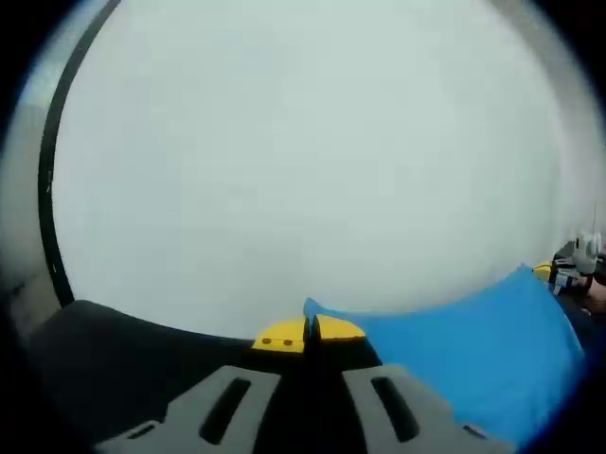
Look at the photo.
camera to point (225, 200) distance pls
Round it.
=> That's 8 inches.
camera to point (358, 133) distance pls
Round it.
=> That's 8 inches.
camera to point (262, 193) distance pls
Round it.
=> That's 8 inches.
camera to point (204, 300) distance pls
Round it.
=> That's 9 inches.
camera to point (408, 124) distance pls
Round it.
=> That's 8 inches.
